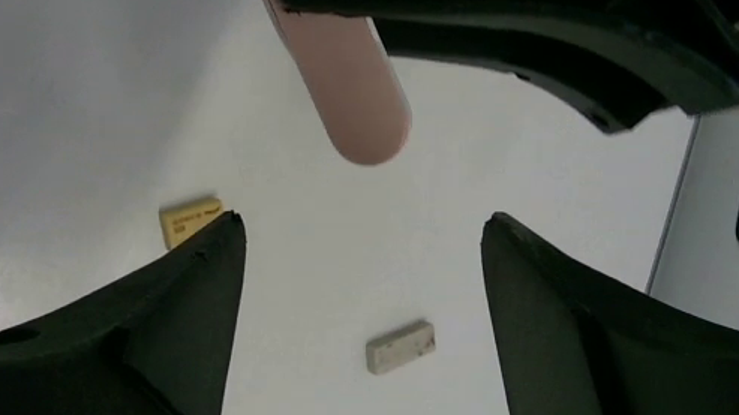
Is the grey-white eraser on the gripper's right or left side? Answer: Right!
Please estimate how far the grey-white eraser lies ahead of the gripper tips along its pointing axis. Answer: 3 inches forward.
